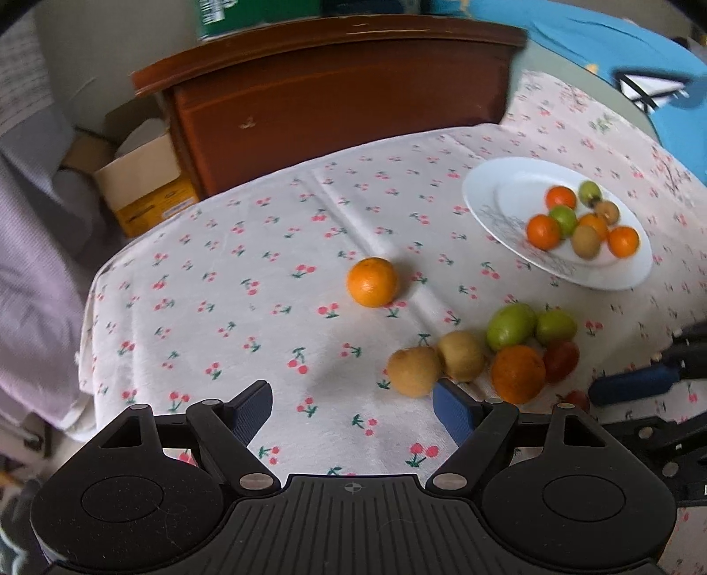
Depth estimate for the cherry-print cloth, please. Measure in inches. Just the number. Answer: 9.6
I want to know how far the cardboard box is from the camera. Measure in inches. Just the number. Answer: 14.6
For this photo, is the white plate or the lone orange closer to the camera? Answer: lone orange
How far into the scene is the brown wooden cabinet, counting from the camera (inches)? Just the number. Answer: 12.0
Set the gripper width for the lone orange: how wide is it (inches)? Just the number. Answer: 1.4
